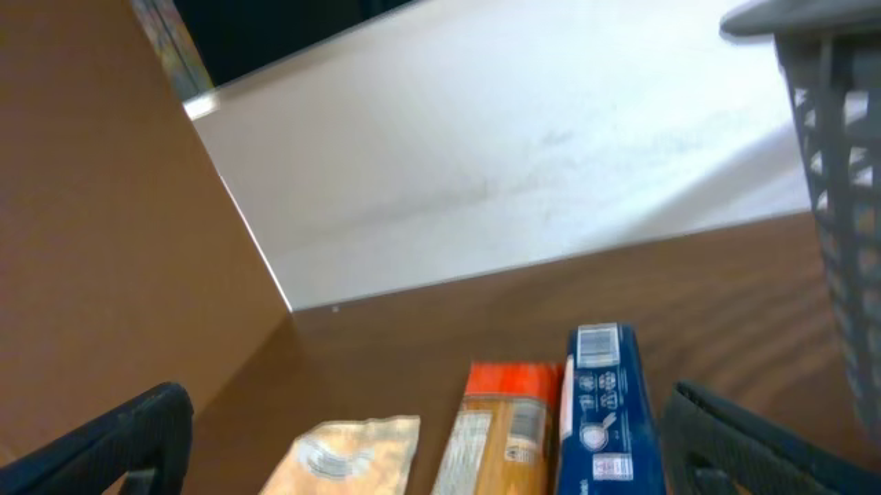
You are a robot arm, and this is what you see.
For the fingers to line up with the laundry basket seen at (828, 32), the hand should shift 14 centimetres right.
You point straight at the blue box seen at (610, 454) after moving 10 centimetres right and 15 centimetres down.
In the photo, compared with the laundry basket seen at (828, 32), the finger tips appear lower.
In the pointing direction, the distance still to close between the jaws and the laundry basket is 11 centimetres.
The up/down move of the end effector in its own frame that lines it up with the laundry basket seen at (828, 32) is 7 centimetres up.
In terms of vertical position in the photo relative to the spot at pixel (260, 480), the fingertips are further up.
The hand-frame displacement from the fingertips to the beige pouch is 9 centimetres left, 29 centimetres down and 22 centimetres forward.
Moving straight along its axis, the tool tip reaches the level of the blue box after 11 centimetres.
